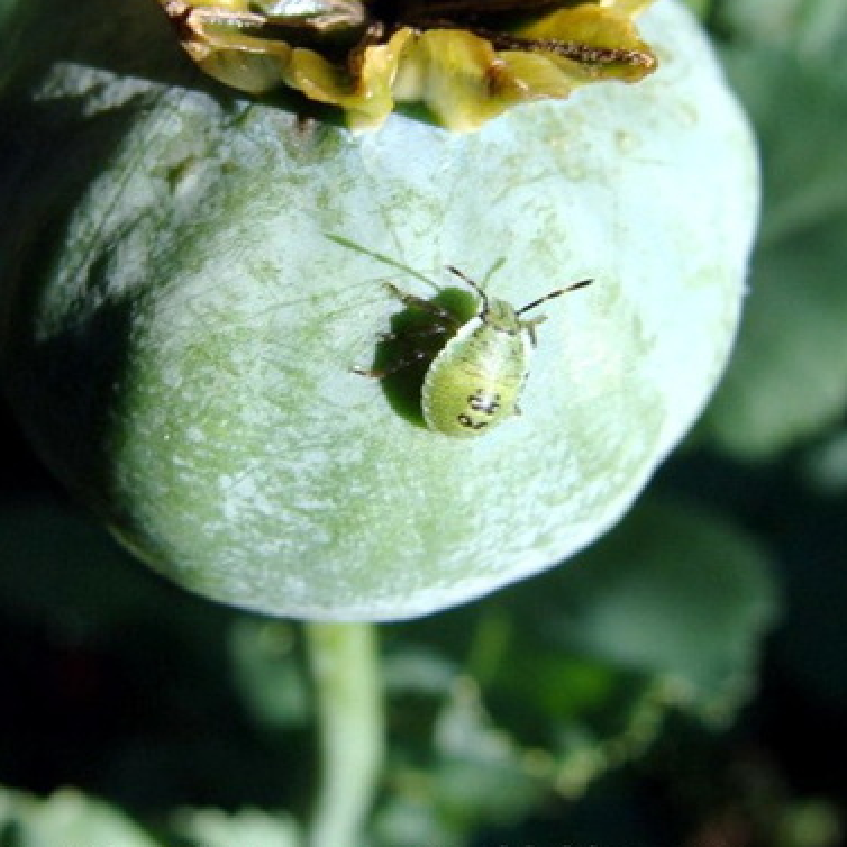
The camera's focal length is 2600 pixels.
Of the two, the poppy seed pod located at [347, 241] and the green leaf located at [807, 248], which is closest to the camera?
The poppy seed pod.

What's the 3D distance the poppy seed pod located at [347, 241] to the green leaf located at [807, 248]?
0.088 meters.

